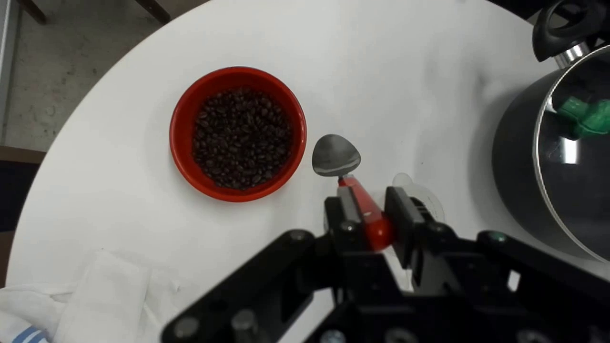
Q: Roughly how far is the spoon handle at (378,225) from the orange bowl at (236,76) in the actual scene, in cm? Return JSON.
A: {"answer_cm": 34.2}
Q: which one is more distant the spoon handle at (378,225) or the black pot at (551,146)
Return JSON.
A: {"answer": "black pot"}
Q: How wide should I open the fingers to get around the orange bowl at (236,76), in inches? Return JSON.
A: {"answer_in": 6.3}
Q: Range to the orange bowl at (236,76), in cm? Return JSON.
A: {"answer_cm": 43.0}
